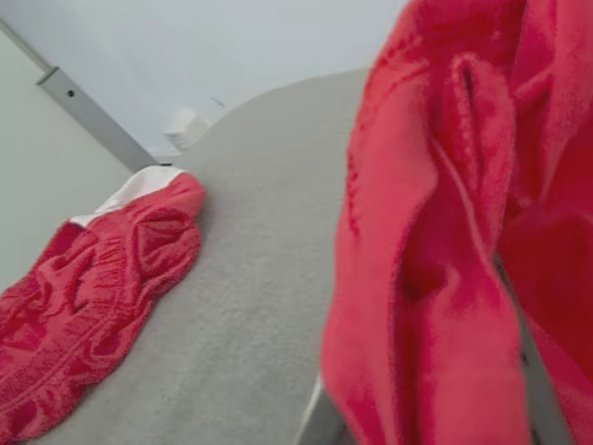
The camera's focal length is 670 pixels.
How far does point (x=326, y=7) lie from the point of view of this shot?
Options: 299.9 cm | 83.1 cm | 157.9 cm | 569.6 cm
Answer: 83.1 cm
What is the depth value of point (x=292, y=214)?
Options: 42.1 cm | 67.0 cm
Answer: 42.1 cm
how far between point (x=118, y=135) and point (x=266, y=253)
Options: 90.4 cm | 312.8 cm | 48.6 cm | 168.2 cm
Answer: 90.4 cm
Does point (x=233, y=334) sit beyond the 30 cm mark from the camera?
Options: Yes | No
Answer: Yes
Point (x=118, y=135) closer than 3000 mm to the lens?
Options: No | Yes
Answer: Yes
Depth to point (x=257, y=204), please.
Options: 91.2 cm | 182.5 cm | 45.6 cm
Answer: 45.6 cm
